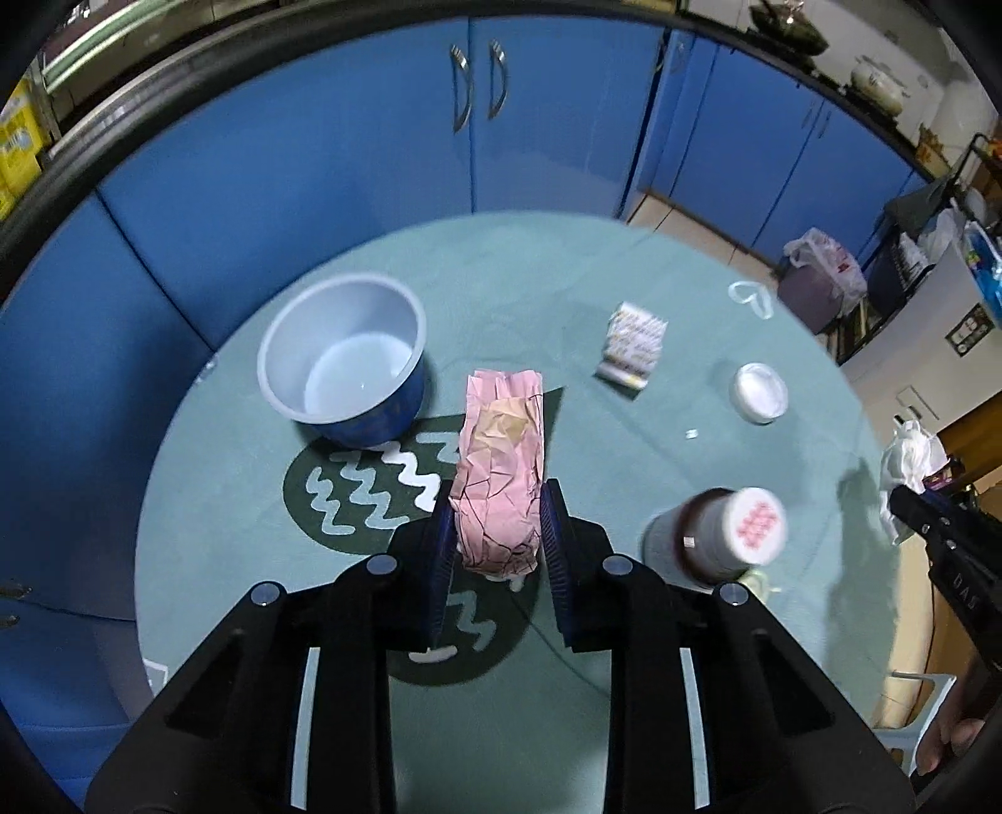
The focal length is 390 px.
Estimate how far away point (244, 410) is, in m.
0.21
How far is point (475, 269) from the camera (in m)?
0.26
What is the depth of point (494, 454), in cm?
10.8
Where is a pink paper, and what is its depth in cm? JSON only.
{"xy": [499, 470], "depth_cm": 10.7}
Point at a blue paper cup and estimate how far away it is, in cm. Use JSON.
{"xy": [342, 354], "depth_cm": 21.5}
